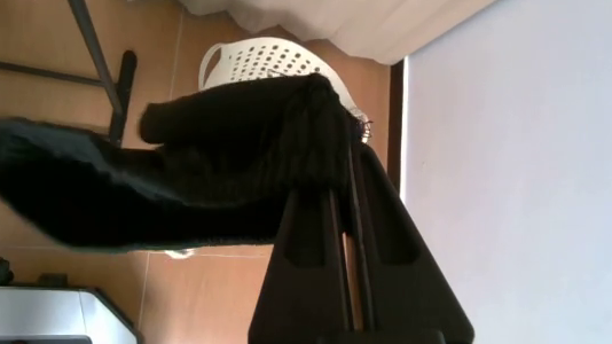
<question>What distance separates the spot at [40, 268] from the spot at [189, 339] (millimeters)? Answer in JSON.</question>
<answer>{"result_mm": 467}</answer>
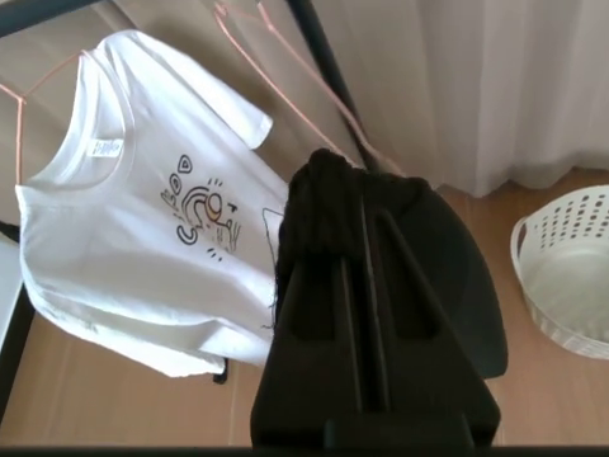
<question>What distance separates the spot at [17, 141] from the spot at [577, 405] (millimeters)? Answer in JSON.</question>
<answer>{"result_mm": 1677}</answer>
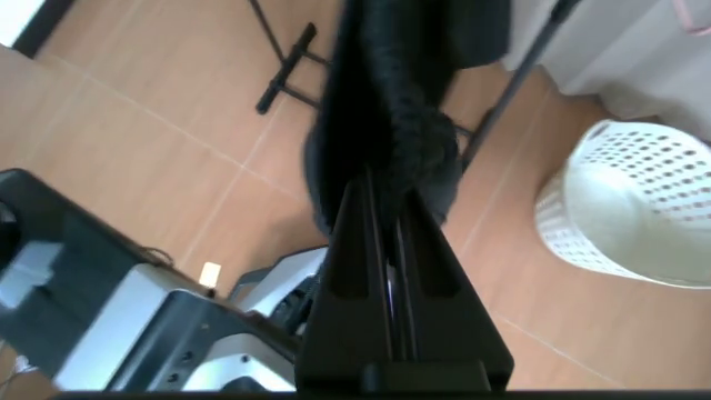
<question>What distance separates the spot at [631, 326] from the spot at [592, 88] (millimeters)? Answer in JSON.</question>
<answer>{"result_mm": 767}</answer>
